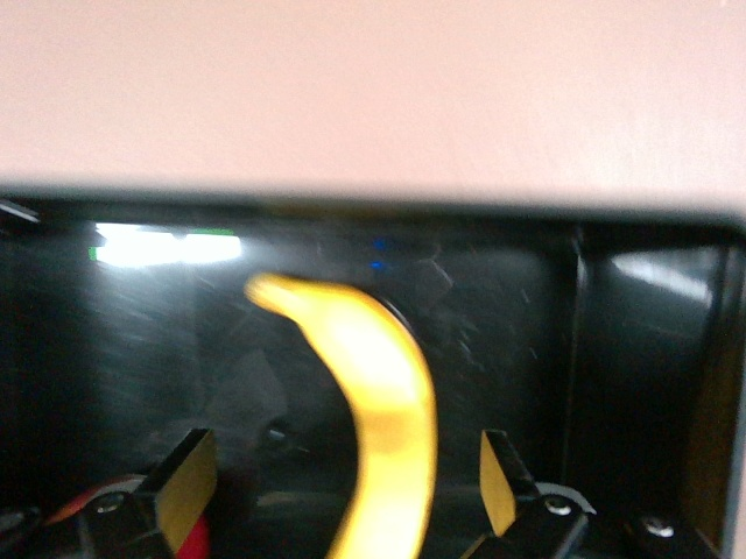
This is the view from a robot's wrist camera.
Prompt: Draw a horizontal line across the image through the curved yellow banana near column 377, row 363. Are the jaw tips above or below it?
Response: Below.

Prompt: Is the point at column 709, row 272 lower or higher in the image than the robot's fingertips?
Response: Higher.

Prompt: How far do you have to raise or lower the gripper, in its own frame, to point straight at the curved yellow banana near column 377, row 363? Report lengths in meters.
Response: 0.026 meters up.

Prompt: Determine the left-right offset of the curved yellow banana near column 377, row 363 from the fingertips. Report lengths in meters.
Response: 0.010 meters to the right.

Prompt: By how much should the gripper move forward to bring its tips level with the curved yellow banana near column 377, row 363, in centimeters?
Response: 3.2 centimeters.

